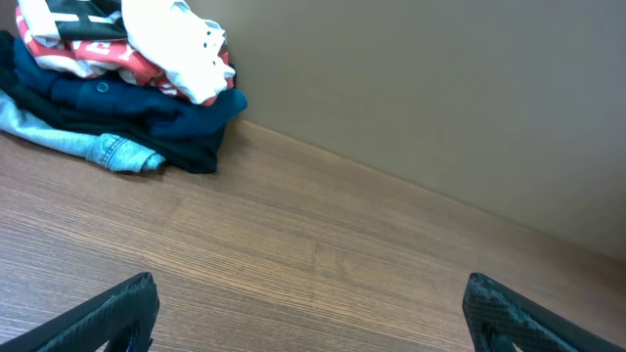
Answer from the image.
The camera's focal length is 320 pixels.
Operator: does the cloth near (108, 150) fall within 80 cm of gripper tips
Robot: yes
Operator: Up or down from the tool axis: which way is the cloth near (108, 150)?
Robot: down
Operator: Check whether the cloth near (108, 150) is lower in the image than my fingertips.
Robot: no
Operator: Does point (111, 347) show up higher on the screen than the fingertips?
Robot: no
